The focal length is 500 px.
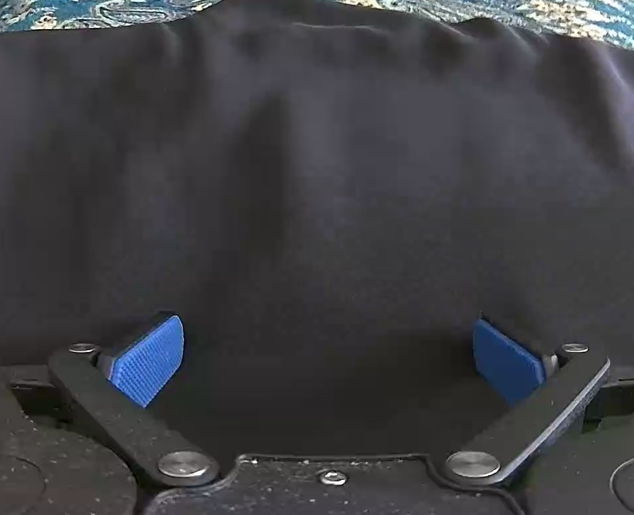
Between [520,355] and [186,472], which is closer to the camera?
[186,472]

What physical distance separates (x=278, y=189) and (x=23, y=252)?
10.4 cm

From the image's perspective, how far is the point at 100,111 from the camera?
0.20 meters

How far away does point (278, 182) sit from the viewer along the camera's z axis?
189mm

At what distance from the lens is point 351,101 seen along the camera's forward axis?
0.21 m

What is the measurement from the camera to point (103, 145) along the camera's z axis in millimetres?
195

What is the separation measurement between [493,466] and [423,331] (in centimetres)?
9.9

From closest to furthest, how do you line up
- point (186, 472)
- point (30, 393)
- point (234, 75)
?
point (186, 472), point (30, 393), point (234, 75)

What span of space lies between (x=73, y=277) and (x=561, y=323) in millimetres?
176

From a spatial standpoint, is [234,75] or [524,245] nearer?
[524,245]

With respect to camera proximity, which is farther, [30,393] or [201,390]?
[201,390]

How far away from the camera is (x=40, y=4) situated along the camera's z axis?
0.32m

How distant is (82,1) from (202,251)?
0.916 feet

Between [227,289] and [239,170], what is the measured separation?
0.05 meters

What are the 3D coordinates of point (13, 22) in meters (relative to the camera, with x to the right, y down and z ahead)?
(-0.242, -0.176, 0.302)

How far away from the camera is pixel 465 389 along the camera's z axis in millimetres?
150

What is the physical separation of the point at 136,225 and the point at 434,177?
0.385 ft

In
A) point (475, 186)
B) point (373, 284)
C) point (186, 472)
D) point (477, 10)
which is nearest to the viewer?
point (186, 472)

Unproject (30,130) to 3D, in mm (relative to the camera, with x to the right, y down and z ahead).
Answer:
(-130, -54, 192)

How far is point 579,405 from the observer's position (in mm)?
77

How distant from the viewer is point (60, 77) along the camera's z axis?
0.666 ft

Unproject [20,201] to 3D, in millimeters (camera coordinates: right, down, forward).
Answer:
(-123, -20, 178)

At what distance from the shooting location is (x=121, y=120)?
0.20 m
